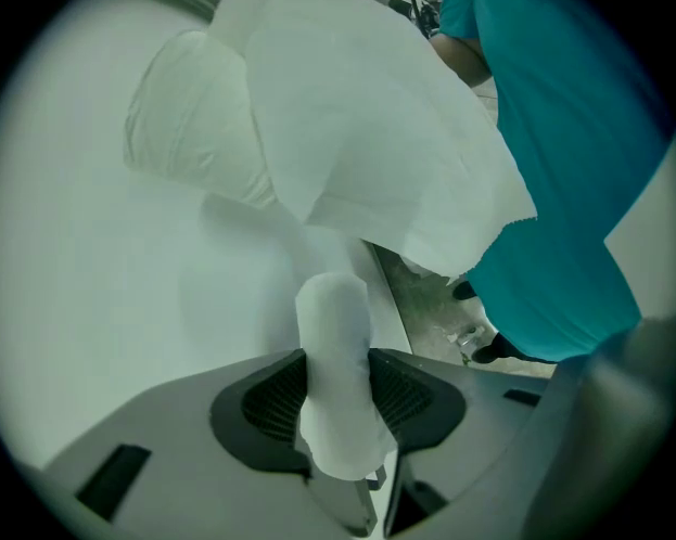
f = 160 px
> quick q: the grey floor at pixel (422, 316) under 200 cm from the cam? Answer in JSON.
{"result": true}
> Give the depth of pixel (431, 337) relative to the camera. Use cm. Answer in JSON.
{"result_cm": 106.0}
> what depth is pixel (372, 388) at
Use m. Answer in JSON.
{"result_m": 0.086}
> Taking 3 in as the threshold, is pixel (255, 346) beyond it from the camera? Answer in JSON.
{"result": true}
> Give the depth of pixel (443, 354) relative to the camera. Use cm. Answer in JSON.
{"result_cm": 100.7}
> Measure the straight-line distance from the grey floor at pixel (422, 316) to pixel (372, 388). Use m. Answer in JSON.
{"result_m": 1.218}
